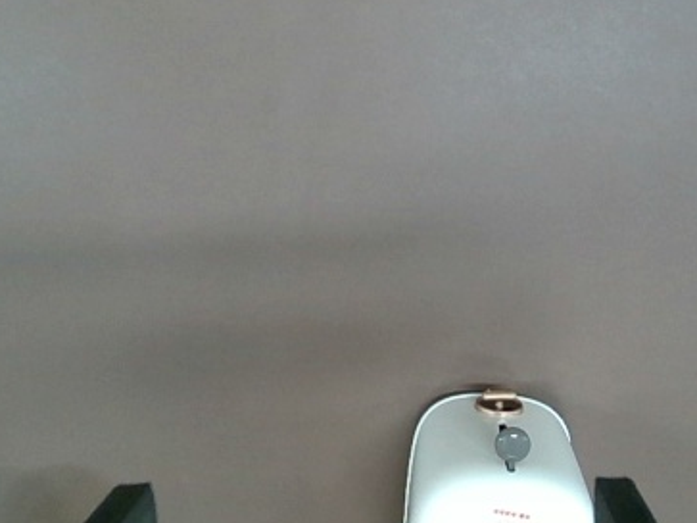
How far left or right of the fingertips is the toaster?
right: 0.065 m

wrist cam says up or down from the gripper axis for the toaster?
down

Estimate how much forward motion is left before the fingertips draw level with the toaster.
0.319 m

